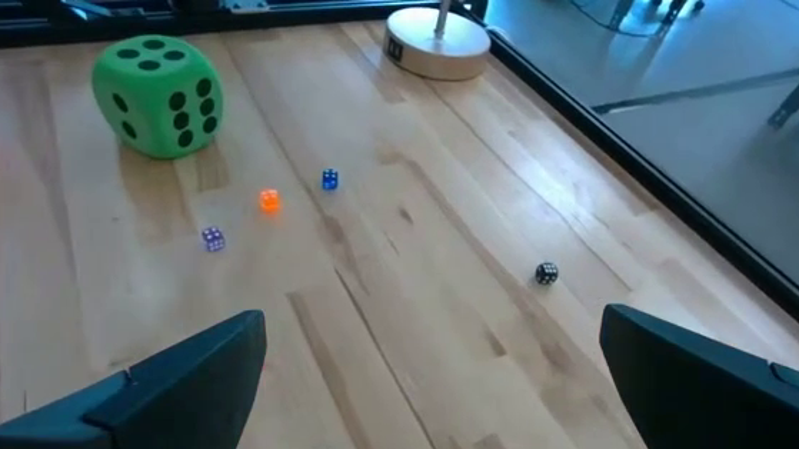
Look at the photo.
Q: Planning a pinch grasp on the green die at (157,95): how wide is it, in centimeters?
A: 10.4 centimeters
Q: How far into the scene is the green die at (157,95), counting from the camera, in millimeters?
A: 374 millimeters
